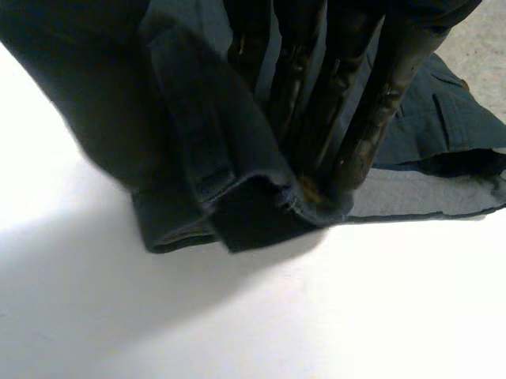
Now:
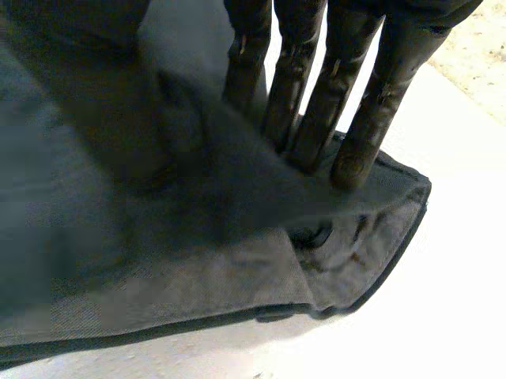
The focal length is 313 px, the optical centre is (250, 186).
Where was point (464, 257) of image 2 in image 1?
[479, 248]
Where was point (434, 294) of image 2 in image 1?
[456, 272]
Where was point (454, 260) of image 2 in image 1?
[471, 249]
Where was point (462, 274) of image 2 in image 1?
[478, 261]
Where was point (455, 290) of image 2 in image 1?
[472, 272]
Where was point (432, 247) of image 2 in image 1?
[455, 236]
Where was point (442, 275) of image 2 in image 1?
[462, 259]
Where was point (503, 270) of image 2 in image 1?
out of view
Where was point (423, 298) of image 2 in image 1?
[447, 274]
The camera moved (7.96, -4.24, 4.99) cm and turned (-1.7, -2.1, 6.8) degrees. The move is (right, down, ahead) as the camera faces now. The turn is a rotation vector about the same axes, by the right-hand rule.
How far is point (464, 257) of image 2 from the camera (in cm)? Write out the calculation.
In image 1: (479, 248)
Lens distortion: small
Without the rotation = (479, 248) rotated by (1.7, 2.1, -6.8) degrees = (501, 211)
Disparity in y = 211 - 257 = -46 px
Pixels from centre = 211 - 186 = 25 px
Depth = (focal length · move down - pixels from centre · move ahead) / disparity = (313 · (-4.24) - 25 · 4.99) / (-46) = (-1327.12 - 124.75) / (-46) = -1451.87 / (-46) = 31.6 cm
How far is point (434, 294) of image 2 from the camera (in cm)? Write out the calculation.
In image 1: (456, 272)
Lens distortion: small
Without the rotation = (456, 272) rotated by (1.7, 2.1, -6.8) degrees = (480, 238)
Disparity in y = 238 - 294 = -56 px
Pixels from centre = 238 - 186 = 52 px
Depth = (focal length · move down - pixels from centre · move ahead) / disparity = (313 · (-4.24) - 52 · 4.99) / (-56) = (-1327.12 - 259.48) / (-56) = -1586.6 / (-56) = 28.3 cm
